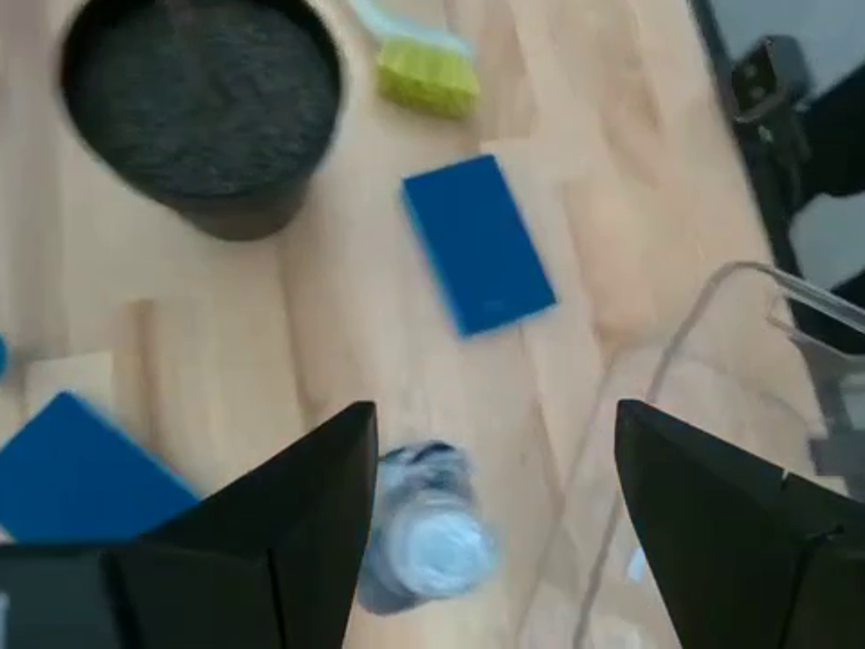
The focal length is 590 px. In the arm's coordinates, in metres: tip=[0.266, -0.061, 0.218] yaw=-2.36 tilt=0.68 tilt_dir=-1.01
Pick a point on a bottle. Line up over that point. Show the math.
Bottle: at (433, 552)
Where the gripper would land: (397, 489)
Error right in the picture ~ -0.003 m
Error up in the picture ~ -0.025 m
Picture right, in the arm's axes = (cos(yaw), sin(yaw)) = (cos(-2.36), sin(-2.36)) = (-0.710, -0.704)
Picture up, in the arm's axes = (-sin(yaw), cos(yaw)) = (0.704, -0.710)
Move = error right * picture right + error up * picture up = -0.003 * (-0.710, -0.704) + (-0.025) * (0.704, -0.710) = (-0.015, 0.020) m
Target = tip + move = (0.266, -0.061) + (-0.015, 0.020) = (0.251, -0.041) m
Distance to move = sqrt((-0.015)**2 + 0.020**2) = 0.025 m
Already lined up (within 0.02 m)? 0.025 >= 0.02, so no
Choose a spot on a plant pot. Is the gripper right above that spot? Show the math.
Plant pot: at (236, 191)
Where the gripper would land: (397, 489)
Error right in the picture ~ -0.082 m
Error up in the picture ~ 0.122 m
Picture right, in the arm's axes = (cos(yaw), sin(yaw)) = (cos(-2.36), sin(-2.36)) = (-0.710, -0.704)
Picture up, in the arm's axes = (-sin(yaw), cos(yaw)) = (0.704, -0.710)
Move = error right * picture right + error up * picture up = -0.082 * (-0.710, -0.704) + 0.122 * (0.704, -0.710) = (0.144, -0.029) m
Target = tip + move = (0.266, -0.061) + (0.144, -0.029) = (0.410, -0.090) m
Distance to move = sqrt(0.144**2 + (-0.029)**2) = 0.147 m
Lined up (within 0.02 m)? 0.147 >= 0.02, so no
